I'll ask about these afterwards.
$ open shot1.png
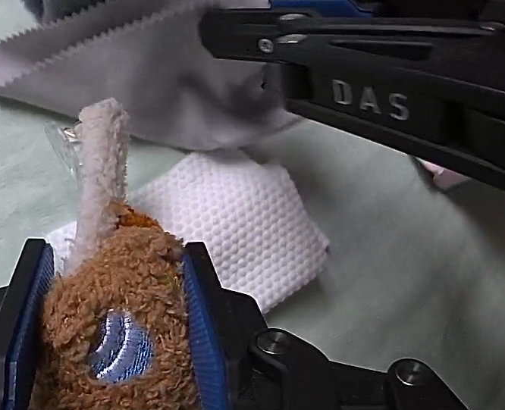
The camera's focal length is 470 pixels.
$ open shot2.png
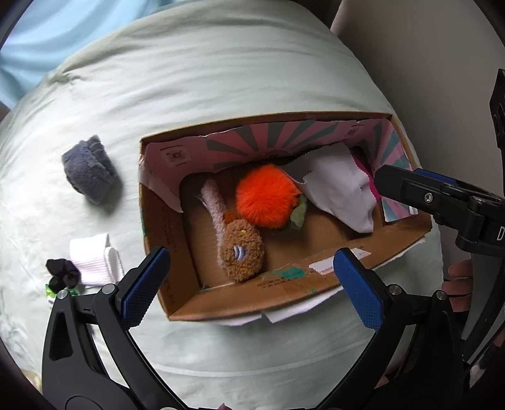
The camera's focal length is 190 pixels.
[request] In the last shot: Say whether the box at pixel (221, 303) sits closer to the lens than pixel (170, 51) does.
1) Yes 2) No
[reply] 1)
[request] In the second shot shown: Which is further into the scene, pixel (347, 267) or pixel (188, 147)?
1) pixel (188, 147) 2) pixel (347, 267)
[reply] 1)
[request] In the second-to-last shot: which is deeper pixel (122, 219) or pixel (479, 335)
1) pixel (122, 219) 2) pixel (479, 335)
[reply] 2)
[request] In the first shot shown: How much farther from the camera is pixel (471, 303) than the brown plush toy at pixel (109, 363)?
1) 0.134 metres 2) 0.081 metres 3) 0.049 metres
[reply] 1)
